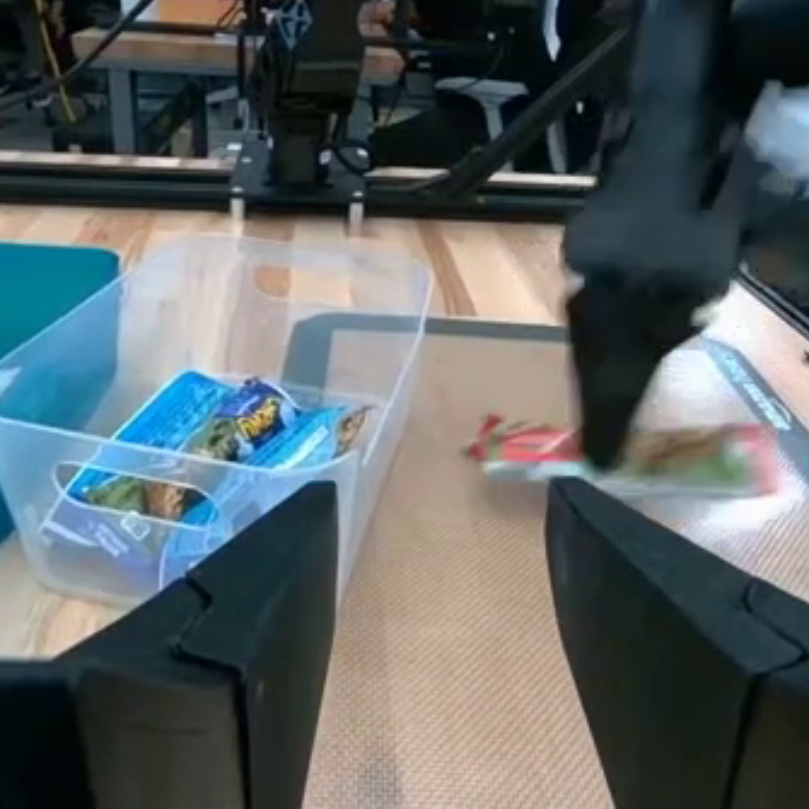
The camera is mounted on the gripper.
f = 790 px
Do I correct left or right to get aligned with the glossy crinkled foil bar wrapper at <701, 460>? Return JSON.

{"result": "right"}

In the direction the gripper is pointing, how far off is the glossy crinkled foil bar wrapper at <701, 460>, in cm? Return JSON.

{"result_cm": 23.5}

